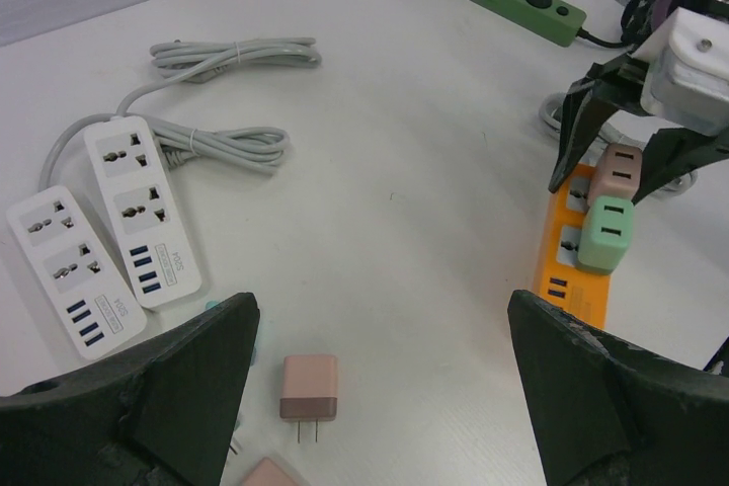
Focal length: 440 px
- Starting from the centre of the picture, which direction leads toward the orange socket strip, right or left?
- right
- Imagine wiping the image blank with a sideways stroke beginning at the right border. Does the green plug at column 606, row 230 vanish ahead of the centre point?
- yes
